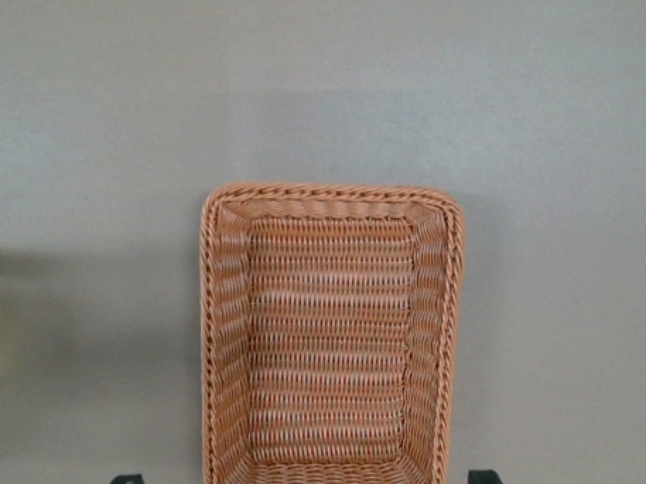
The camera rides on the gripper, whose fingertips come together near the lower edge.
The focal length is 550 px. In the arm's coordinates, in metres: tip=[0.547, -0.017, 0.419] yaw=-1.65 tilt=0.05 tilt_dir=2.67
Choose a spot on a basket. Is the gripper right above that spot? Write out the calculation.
Basket: at (332, 280)
Where the gripper would land: (337, 274)
Gap right in the picture ≈ -0.004 m
Gap up in the picture ≈ -0.007 m
Picture right, in the arm's axes = (cos(yaw), sin(yaw)) = (cos(-1.65), sin(-1.65)) = (-0.079, -0.997)
Picture up, in the arm's axes = (-sin(yaw), cos(yaw)) = (0.997, -0.079)
Move = gap right · picture right + gap up · picture up = -0.004 · (-0.079, -0.997) + (-0.007) · (0.997, -0.079) = (-0.007, 0.005) m
Target = tip + move = (0.547, -0.017) + (-0.007, 0.005) = (0.540, -0.012) m
Distance to move = √((-0.007)² + 0.005²) = 0.009 m
Lined up (within 0.02 m)? 0.009 < 0.02, so yes
